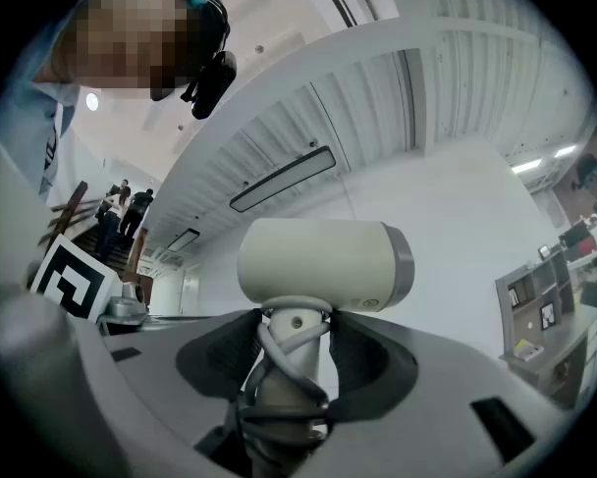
Operator: Would you say the hair dryer near [321, 264] lies more than 4cm from where the camera is?
Robot: yes
Operator: Would you say pixel [237, 187] lies more than 400cm from where the camera is?
Robot: no
Operator: Would you say pixel [249, 286] lies more than 6cm from where the camera is?
Robot: yes
Operator: Would you say pixel [435, 218] lies more than 200cm from where the camera is?
Robot: no
Operator: Would you say pixel [408, 193] lies more than 200cm from where the camera is?
Robot: no
Operator: Would you say pixel [177, 236] lies more than 200cm from where the camera is?
Robot: yes
Operator: the depth at pixel [399, 147]? (in centimeters) Reply in plain English.
Robot: I'd estimate 135.1cm.
